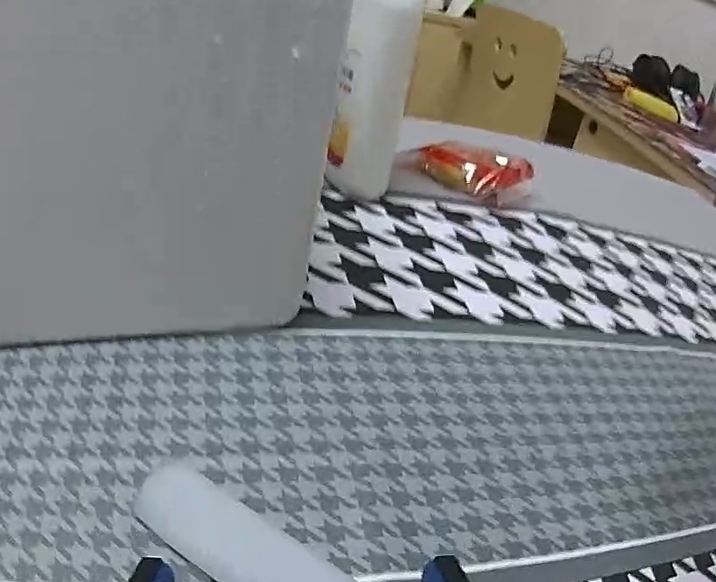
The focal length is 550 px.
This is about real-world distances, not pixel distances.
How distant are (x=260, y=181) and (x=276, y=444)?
0.08 metres

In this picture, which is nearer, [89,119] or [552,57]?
[89,119]

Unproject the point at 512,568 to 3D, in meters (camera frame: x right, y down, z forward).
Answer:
(0.049, 0.081, 0.146)

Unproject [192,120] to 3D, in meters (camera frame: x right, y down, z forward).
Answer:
(-0.046, -0.052, 0.151)

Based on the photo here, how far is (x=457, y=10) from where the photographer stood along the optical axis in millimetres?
1678

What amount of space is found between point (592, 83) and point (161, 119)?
44.42 inches

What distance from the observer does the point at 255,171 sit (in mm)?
168

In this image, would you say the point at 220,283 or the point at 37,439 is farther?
the point at 220,283

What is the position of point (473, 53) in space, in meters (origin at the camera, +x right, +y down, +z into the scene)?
(0.284, -0.586, 1.223)

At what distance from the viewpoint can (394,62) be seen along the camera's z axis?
0.892 feet

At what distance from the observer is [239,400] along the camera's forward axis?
180 mm

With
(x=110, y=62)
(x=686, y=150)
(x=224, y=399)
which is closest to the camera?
(x=110, y=62)

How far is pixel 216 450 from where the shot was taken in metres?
0.16

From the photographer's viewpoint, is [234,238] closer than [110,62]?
No

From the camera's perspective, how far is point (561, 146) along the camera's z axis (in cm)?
110.0

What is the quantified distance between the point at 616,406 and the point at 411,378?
3.75 inches

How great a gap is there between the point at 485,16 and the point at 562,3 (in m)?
0.86

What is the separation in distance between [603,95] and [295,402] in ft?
3.38

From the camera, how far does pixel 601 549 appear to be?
0.16 m

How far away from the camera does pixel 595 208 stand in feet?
1.32

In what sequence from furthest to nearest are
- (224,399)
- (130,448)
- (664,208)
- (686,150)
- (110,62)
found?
(686,150) > (664,208) > (224,399) > (130,448) > (110,62)

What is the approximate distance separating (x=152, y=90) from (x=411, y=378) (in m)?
0.14

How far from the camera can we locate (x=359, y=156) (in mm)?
302
